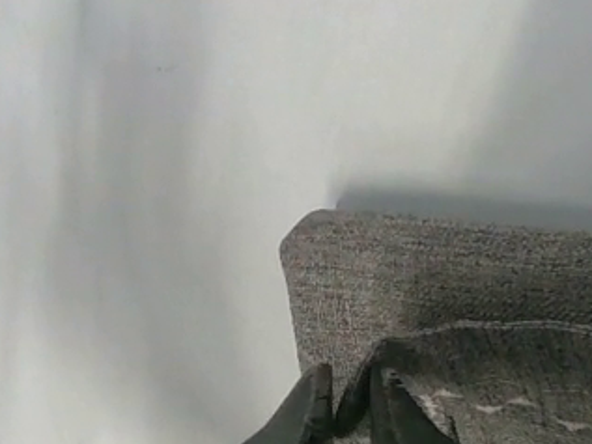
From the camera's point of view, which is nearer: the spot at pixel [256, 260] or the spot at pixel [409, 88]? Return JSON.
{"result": "spot at pixel [409, 88]"}

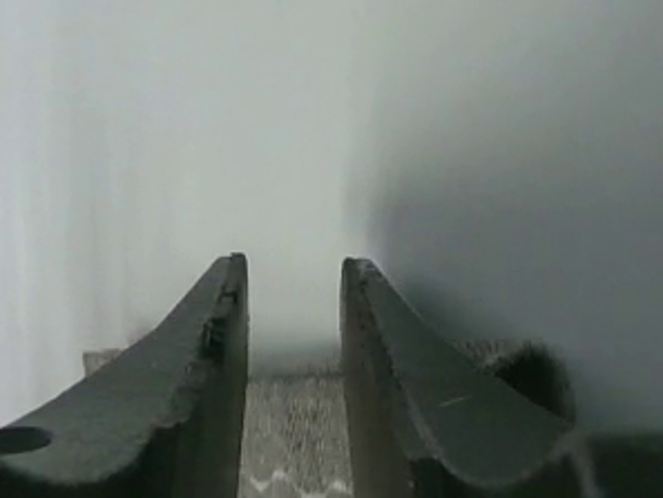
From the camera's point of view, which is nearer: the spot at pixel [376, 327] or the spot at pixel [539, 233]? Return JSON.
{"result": "spot at pixel [376, 327]"}

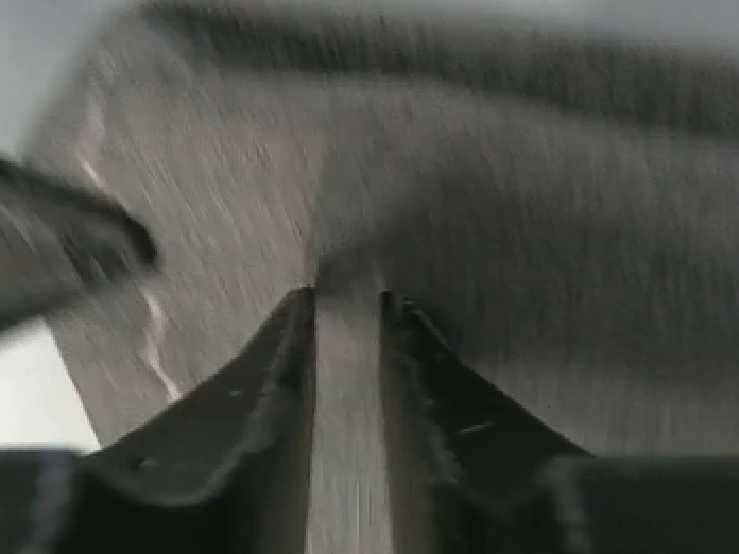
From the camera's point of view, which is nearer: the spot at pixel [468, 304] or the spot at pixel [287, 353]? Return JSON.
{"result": "spot at pixel [287, 353]"}

